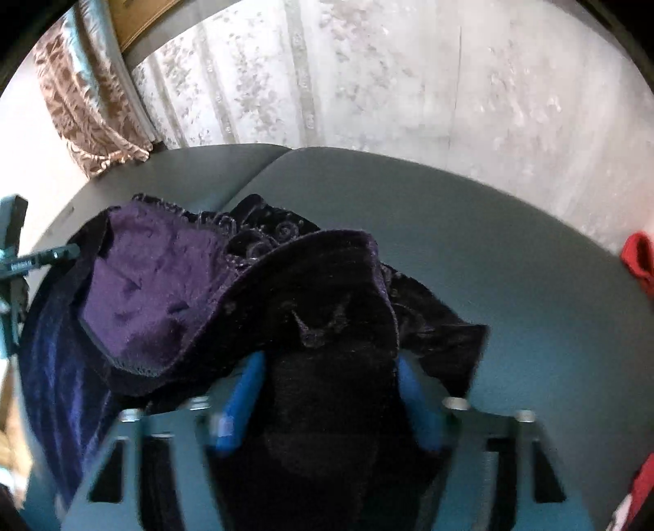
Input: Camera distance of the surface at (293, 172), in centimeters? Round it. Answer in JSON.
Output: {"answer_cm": 27}
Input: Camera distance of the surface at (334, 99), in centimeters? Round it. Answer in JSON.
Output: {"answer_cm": 25}
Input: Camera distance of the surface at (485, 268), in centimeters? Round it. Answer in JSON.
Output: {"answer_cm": 17}
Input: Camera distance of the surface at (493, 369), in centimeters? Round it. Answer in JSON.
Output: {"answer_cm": 13}
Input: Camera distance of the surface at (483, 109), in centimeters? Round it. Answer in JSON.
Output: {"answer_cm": 18}
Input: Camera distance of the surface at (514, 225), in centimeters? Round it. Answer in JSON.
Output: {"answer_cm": 20}
